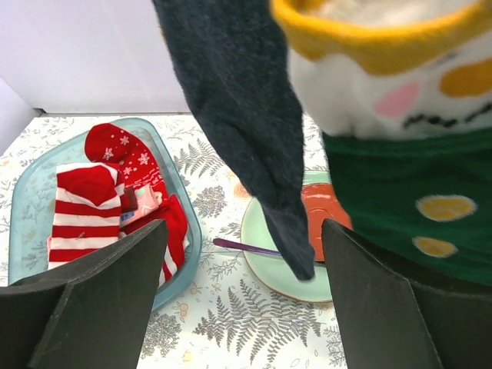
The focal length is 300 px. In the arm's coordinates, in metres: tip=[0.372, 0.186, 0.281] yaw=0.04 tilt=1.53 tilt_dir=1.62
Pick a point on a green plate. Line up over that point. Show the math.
Green plate: pixel (272, 270)
Where the gripper would land: (291, 339)
Error right in the picture ≈ -0.017 m
Error up in the picture ≈ 0.080 m
Picture right, in the arm's axes = (cos(yaw), sin(yaw)) = (cos(0.04), sin(0.04)) = (0.999, 0.040)
Picture up, in the arm's axes = (-sin(yaw), cos(yaw)) = (-0.040, 0.999)
Move = error right × picture right + error up × picture up = -0.017 × (0.999, 0.040) + 0.080 × (-0.040, 0.999) = (-0.020, 0.079) m
New position = tip + move = (0.372, 0.186) + (-0.020, 0.079) = (0.352, 0.265) m
Length of the move = √((-0.020)² + 0.079²) = 0.081 m
Lined up already (within 0.02 m)? 0.081 ≥ 0.02, so no
